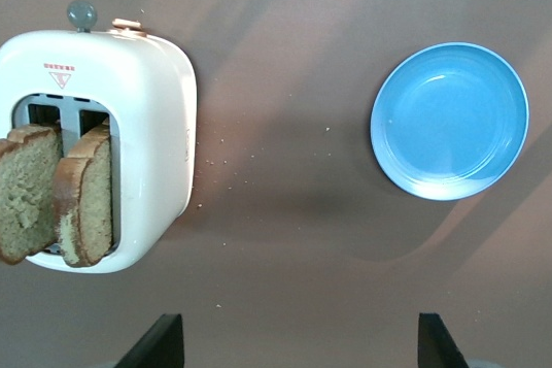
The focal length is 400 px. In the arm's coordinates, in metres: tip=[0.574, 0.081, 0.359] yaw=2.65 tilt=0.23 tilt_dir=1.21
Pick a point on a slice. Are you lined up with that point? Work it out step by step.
Slice: pixel (28, 156)
Where the gripper would land: (310, 129)
Gap right in the picture ≈ -0.224 m
Gap up in the picture ≈ 0.025 m (measured parallel to the ground, though from here the point appears below the landing spot)
Picture right, in the arm's axes = (cos(yaw), sin(yaw)) = (cos(2.65), sin(2.65)) = (-0.882, 0.472)
Picture up, in the arm's axes = (-sin(yaw), cos(yaw)) = (-0.472, -0.882)
Move = gap right * picture right + gap up * picture up = -0.224 * (-0.882, 0.472) + 0.025 * (-0.472, -0.882) = (0.186, -0.128) m
New position = tip + move = (0.574, 0.081) + (0.186, -0.128) = (0.760, -0.047) m
Length of the move = sqrt(0.186^2 + (-0.128)^2) = 0.226 m
Lined up (within 0.02 m)? 0.226 >= 0.02, so no
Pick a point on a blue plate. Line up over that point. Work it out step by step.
Blue plate: pixel (449, 120)
Where the gripper would land: (310, 129)
Gap right in the picture ≈ 0.179 m
Gap up in the picture ≈ 0.009 m
Picture right, in the arm's axes = (cos(yaw), sin(yaw)) = (cos(2.65), sin(2.65)) = (-0.882, 0.472)
Picture up, in the arm's axes = (-sin(yaw), cos(yaw)) = (-0.472, -0.882)
Move = gap right * picture right + gap up * picture up = 0.179 * (-0.882, 0.472) + 0.009 * (-0.472, -0.882) = (-0.162, 0.077) m
New position = tip + move = (0.574, 0.081) + (-0.162, 0.077) = (0.412, 0.158) m
Length of the move = sqrt((-0.162)^2 + 0.077^2) = 0.179 m
Lined up before moving (within 0.02 m)? 0.179 >= 0.02, so no
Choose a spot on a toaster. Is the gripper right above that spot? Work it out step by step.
Toaster: pixel (80, 77)
Where the gripper would land: (310, 129)
Gap right in the picture ≈ -0.185 m
Gap up in the picture ≈ 0.083 m
Picture right, in the arm's axes = (cos(yaw), sin(yaw)) = (cos(2.65), sin(2.65)) = (-0.882, 0.472)
Picture up, in the arm's axes = (-sin(yaw), cos(yaw)) = (-0.472, -0.882)
Move = gap right * picture right + gap up * picture up = -0.185 * (-0.882, 0.472) + 0.083 * (-0.472, -0.882) = (0.124, -0.161) m
New position = tip + move = (0.574, 0.081) + (0.124, -0.161) = (0.698, -0.080) m
Length of the move = sqrt(0.124^2 + (-0.161)^2) = 0.203 m
Lined up (within 0.02 m)? 0.203 >= 0.02, so no
